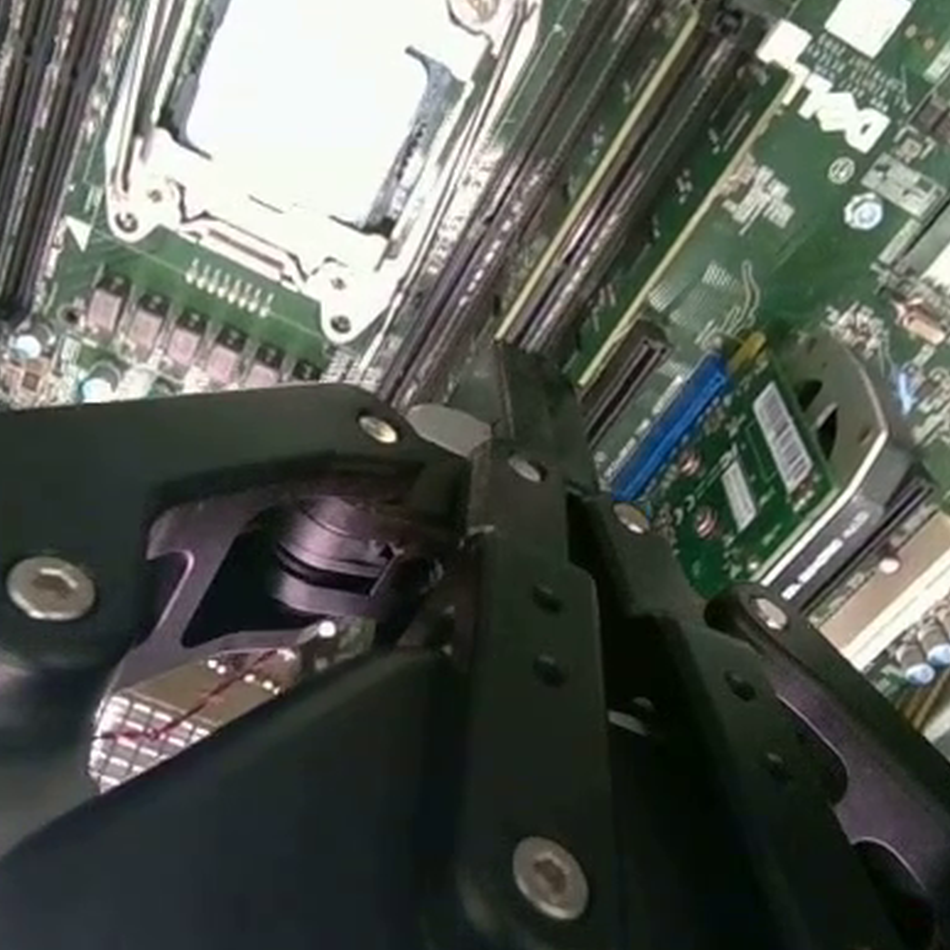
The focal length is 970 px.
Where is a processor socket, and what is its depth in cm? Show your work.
Position in the image: (325, 67)
Endpoints: (129, 56), (481, 143)
Apparent size = sqrt((481 - 129)^2 + (143 - 56)^2) = 363 px
Actual size: about 7.8 cm
Distance from the camera = focal length * actual size / apparent size = 970 * 7.8 / 363 = 20.8 cm
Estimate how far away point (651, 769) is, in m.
0.088
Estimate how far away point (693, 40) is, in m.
0.196
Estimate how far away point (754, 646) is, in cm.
11.5
